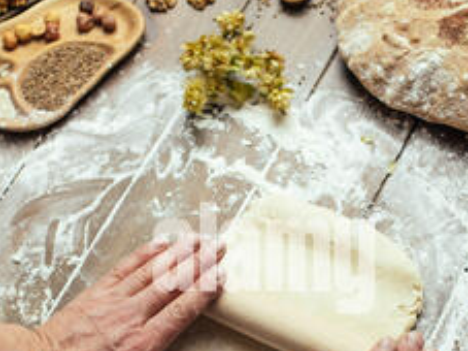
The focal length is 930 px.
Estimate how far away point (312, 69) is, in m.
0.817
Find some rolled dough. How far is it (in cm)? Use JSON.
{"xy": [287, 329], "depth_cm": 69.8}
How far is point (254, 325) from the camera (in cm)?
70.5
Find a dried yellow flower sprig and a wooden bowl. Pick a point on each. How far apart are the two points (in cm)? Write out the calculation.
Dried yellow flower sprig: pixel (231, 69), depth ≈ 78.7 cm
Wooden bowl: pixel (34, 52), depth ≈ 82.1 cm
Gap in the image plane ≈ 17.8 cm
Depth gap = 82.1 - 78.7 = 3.4 cm
Distance = √(gap in the image plane² + depth gap²) = √(17.8² + 3.4²) = 18.1 cm
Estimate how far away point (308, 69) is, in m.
0.818
